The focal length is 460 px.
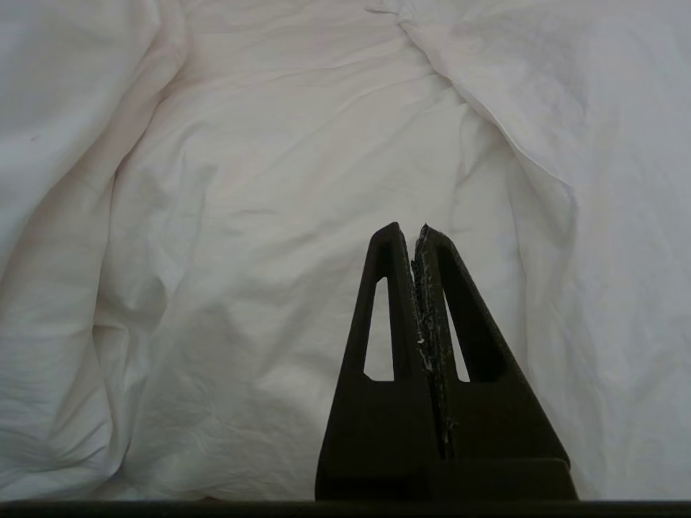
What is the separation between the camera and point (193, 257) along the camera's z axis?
0.321 meters

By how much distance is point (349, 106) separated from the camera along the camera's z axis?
39.4 centimetres

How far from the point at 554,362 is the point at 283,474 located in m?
0.217

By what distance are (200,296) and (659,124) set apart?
32.0 centimetres

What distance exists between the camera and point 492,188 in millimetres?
329

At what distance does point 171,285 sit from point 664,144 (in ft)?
1.151

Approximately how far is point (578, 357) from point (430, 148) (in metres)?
0.173

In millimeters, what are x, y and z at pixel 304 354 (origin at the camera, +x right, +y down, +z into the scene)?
(-28, 66, 321)

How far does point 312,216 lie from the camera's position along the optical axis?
31.8 cm

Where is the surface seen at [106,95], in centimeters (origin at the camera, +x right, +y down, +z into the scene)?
(-17.6, -12.1, 35.5)

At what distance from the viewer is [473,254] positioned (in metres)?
0.320

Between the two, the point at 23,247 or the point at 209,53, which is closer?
the point at 23,247

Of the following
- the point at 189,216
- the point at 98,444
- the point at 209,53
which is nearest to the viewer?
the point at 189,216

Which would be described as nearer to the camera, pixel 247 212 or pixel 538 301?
pixel 538 301

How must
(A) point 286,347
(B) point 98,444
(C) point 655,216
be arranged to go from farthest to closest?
(B) point 98,444 > (A) point 286,347 > (C) point 655,216

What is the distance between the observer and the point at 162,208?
369 mm

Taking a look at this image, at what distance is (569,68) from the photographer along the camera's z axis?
1.090 ft

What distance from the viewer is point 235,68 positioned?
515 mm

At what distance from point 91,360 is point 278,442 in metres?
0.173

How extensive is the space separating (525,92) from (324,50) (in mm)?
316

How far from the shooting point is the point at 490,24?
50.6cm

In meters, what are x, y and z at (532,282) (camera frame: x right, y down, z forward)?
(0.123, 0.016, 0.296)

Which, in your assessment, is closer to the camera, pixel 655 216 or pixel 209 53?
pixel 655 216
